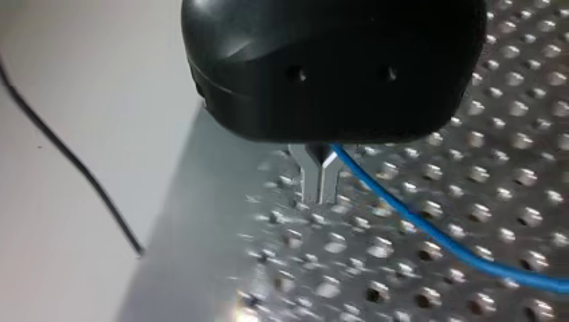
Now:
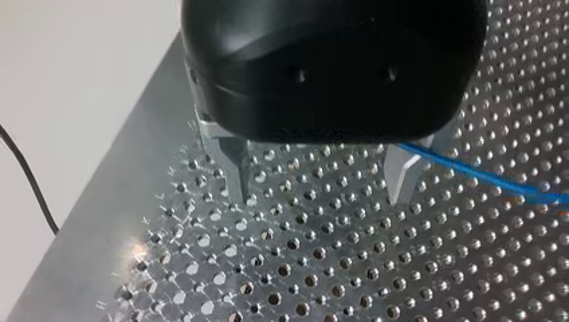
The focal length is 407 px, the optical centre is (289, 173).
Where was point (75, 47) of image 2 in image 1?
[126, 48]
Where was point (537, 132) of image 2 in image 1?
out of view
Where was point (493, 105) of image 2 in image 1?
out of view
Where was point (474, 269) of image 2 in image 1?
out of view
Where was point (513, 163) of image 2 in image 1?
out of view
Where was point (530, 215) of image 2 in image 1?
out of view
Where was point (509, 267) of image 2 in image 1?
out of view
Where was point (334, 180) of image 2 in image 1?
[498, 80]
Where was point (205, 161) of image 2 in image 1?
hidden
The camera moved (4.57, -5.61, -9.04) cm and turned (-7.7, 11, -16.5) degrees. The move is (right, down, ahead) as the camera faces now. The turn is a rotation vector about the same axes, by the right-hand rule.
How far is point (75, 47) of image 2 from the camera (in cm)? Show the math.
In image 1: (126, 48)
Lens distortion: small
With the camera's turn undone = (126, 48) rotated by (7.7, -11, 16.5) degrees = (73, -92)
Shift in y = -92 - 47 = -139 px
Pixels from centre = -92 - 173 = -265 px
Depth = (focal length · move down - pixels from centre · move ahead) / shift = (407 · (-5.61) - (-265) · (-9.04)) / (-139) = (-2283.27 - 2395.6) / (-139) = -4678.87 / (-139) = 33.7 cm
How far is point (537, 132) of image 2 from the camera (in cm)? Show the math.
In image 1: out of view, so can't triangulate
Depth by eye ≈ 36.0 cm
